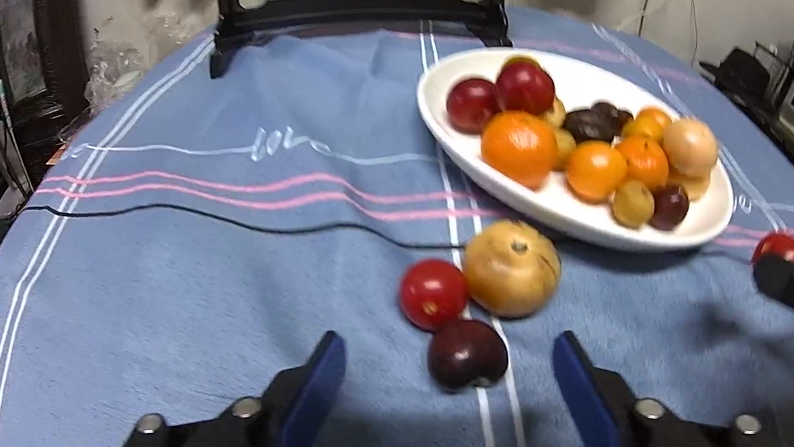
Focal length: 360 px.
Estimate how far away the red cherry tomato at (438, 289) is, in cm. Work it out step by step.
True size ≈ 2.9 cm
Edge pixels: (402, 310), (463, 275)
Size in pixels = √((463 − 402)² + (310 − 275)²) = 70 px
Distance from the camera = focal length × true size ÷ size in pixels = 360 × 2.9 ÷ 70 = 14.9 cm
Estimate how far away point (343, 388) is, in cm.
13.3
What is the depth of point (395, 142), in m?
0.247
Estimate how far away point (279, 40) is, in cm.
37.6
